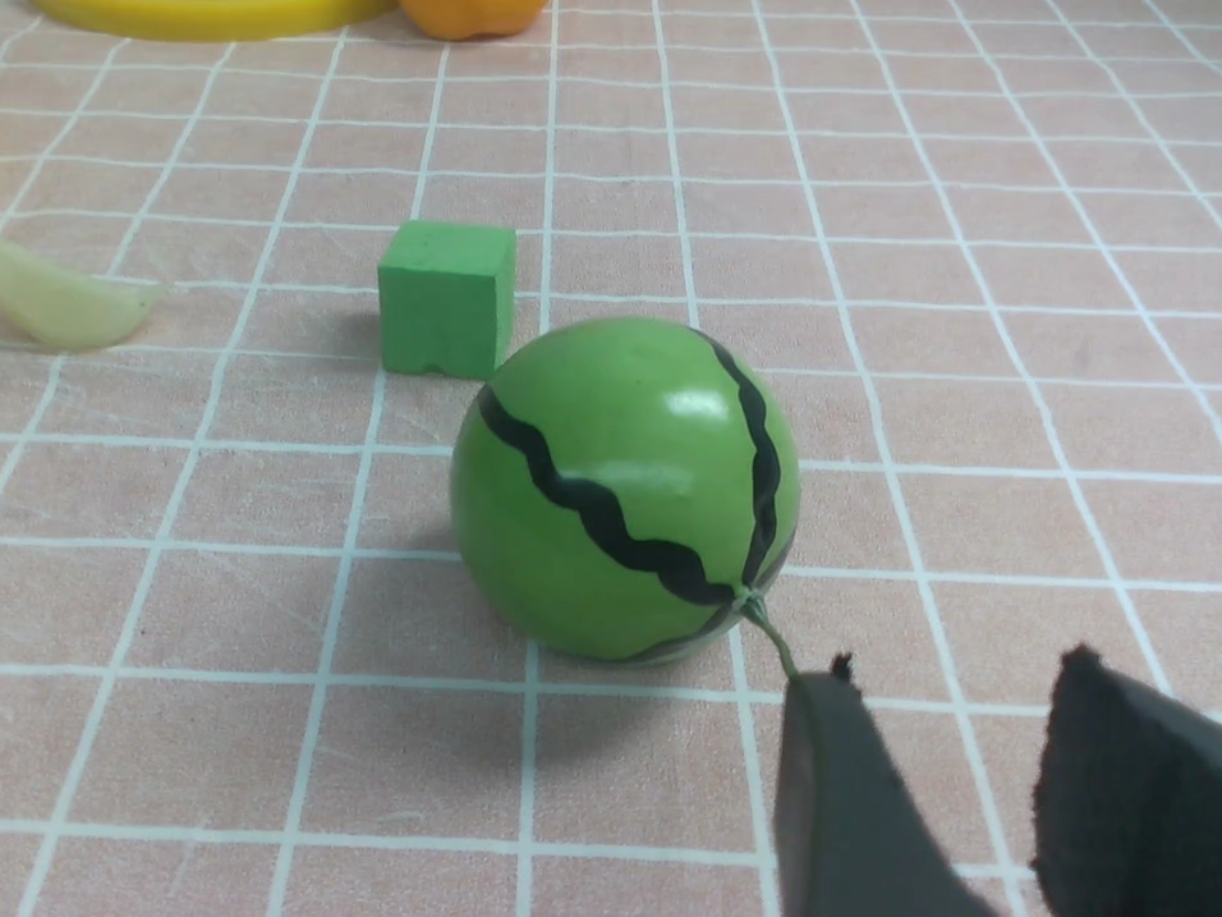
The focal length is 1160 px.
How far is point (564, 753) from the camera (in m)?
0.253
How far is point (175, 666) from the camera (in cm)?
27.0
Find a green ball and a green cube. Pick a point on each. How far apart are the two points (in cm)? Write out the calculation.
Green ball: at (628, 467), depth ≈ 22.6 cm
Green cube: at (446, 275), depth ≈ 32.6 cm
Difference in the image plane ≈ 6.8 cm
Depth difference = 32.6 − 22.6 = 10.0 cm
Distance = √(difference in the image plane² + depth difference²) = √(6.8² + 10.0²) = 12.1 cm
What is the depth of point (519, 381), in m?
0.240
